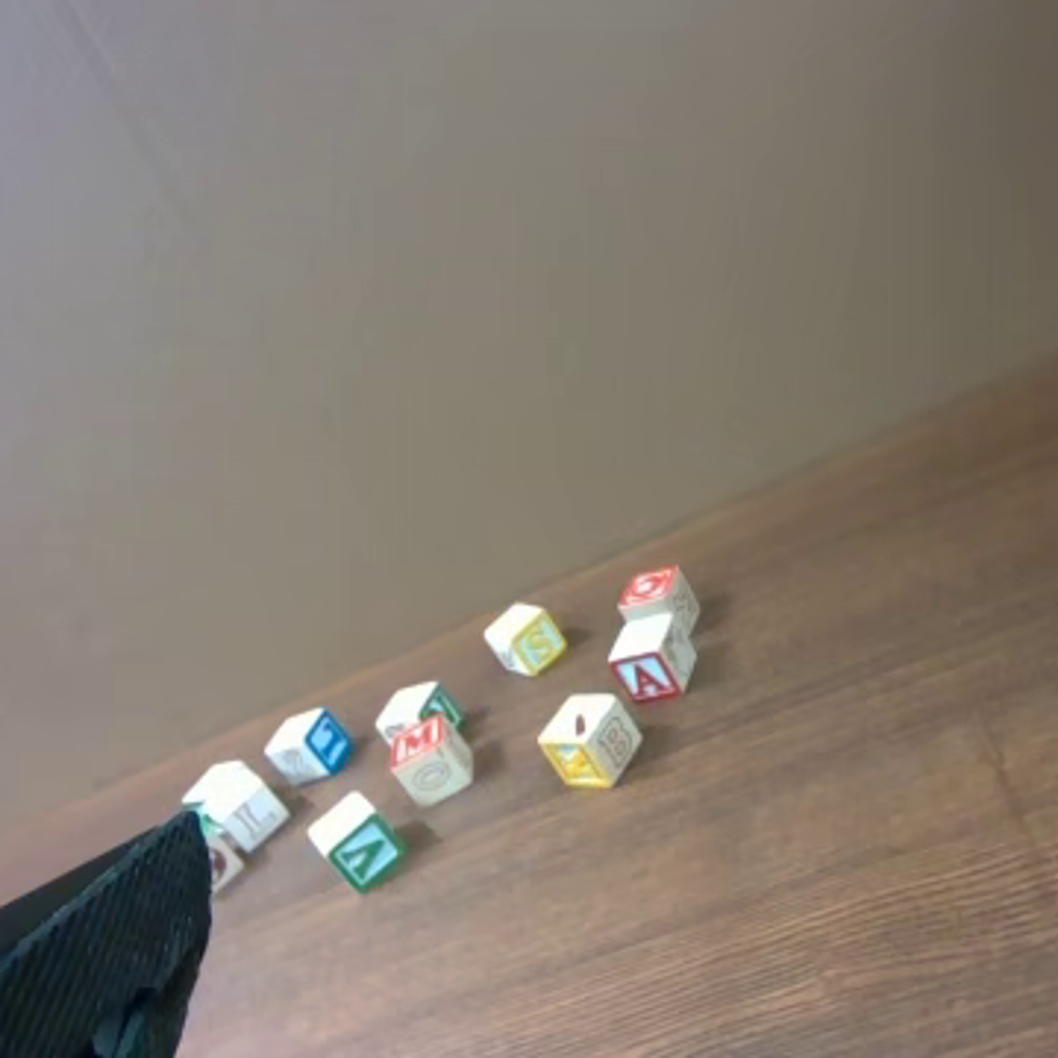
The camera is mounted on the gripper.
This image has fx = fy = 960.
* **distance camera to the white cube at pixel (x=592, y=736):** 42.1 cm
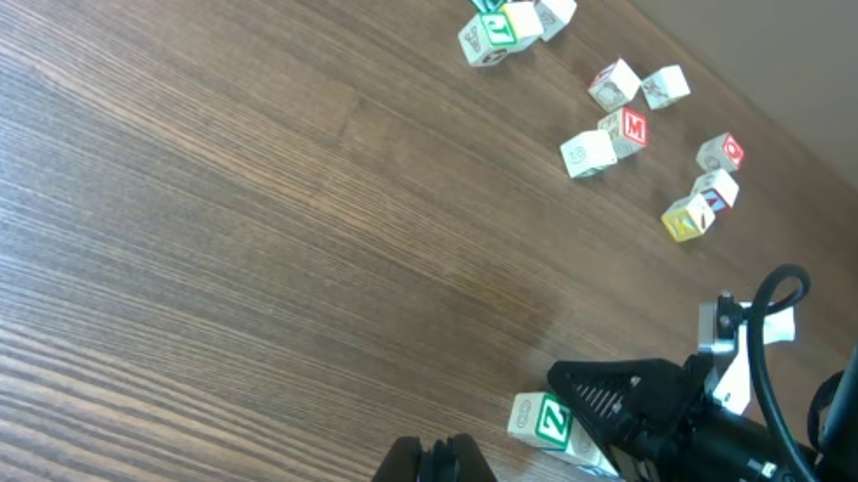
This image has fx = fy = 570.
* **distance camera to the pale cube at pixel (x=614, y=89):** 50.2 cm
